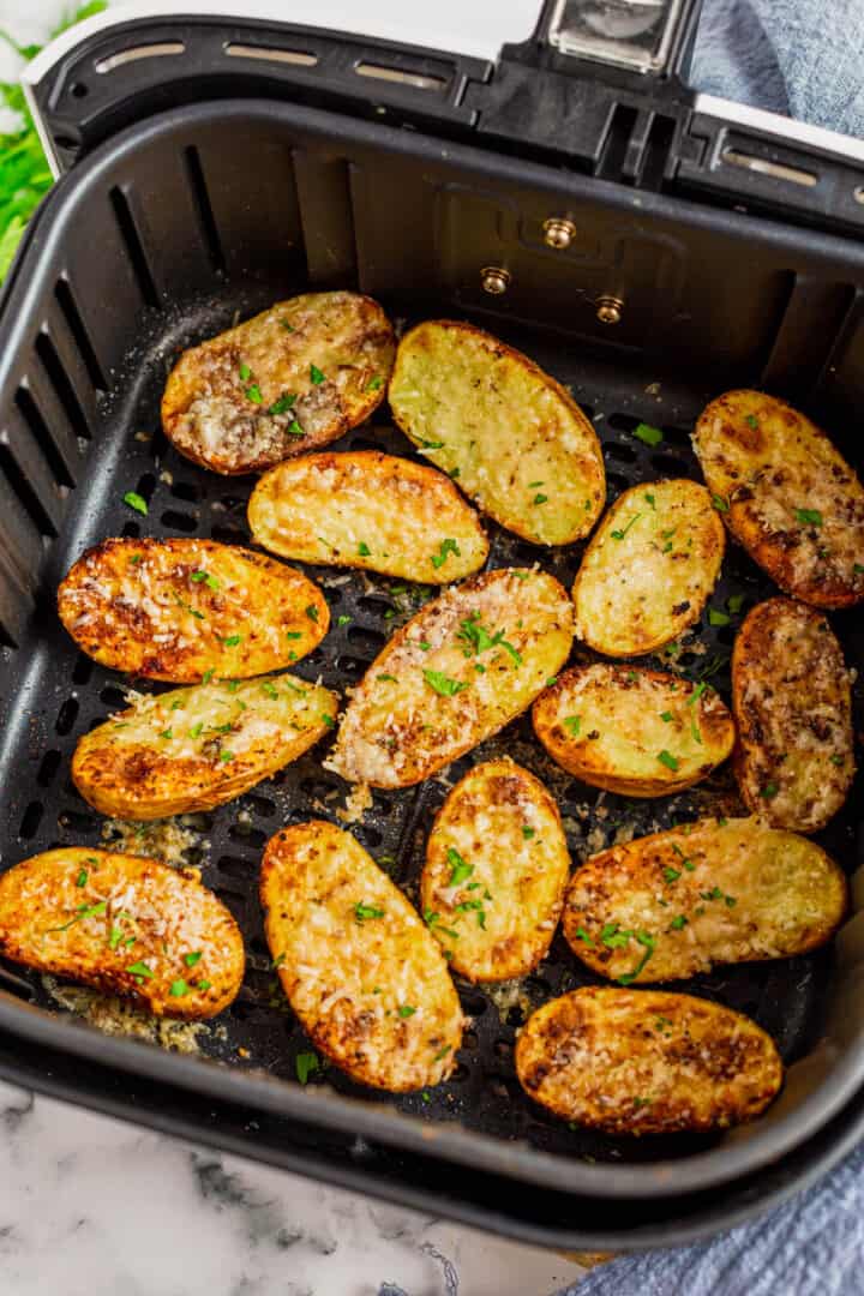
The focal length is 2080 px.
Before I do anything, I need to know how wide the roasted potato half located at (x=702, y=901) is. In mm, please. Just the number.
36
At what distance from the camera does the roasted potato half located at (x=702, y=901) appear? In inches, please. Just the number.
20.8
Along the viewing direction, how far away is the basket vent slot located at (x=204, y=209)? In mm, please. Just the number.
575
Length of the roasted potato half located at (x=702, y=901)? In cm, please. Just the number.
7.2
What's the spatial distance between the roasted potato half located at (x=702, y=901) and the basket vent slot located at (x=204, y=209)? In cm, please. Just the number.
23.2
